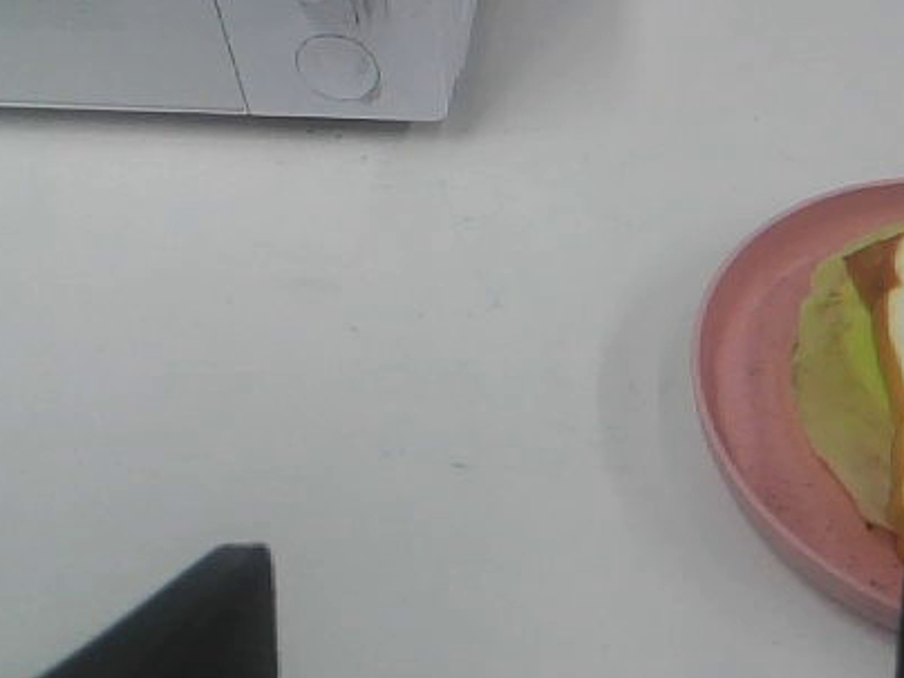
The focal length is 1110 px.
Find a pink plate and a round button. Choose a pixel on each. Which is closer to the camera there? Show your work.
Pink plate: pixel (799, 509), depth ≈ 40.1 cm
Round button: pixel (336, 63), depth ≈ 49.5 cm
Comparison: 40.1 < 49.5
Closer to the camera: pink plate
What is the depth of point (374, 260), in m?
0.49
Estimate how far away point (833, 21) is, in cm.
60.0
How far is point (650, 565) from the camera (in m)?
0.39
